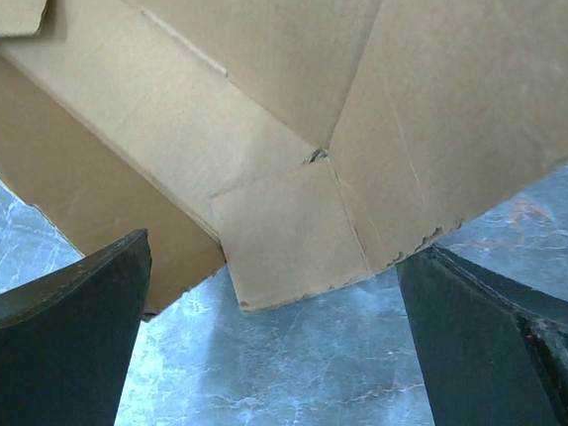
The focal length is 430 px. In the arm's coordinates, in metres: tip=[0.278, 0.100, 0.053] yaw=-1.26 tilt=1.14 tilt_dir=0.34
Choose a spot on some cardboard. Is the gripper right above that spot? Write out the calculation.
Cardboard: at (292, 104)
Going straight down, the gripper lands at: (278, 248)
Offset right in the image ≈ 0.007 m
Offset up in the image ≈ 0.059 m
Image right, in the arm's axes = (cos(yaw), sin(yaw)) = (cos(-1.26), sin(-1.26)) = (0.306, -0.952)
Image up, in the arm's axes = (-sin(yaw), cos(yaw)) = (0.952, 0.306)
Move = offset right × image right + offset up × image up = 0.007 × (0.306, -0.952) + 0.059 × (0.952, 0.306) = (0.058, 0.011) m
Goal = tip + move = (0.278, 0.100) + (0.058, 0.011) = (0.336, 0.111) m
Distance to move = √(0.058² + 0.011²) = 0.059 m
Lined up (within 0.02 m)? 0.059 ≥ 0.02, so no
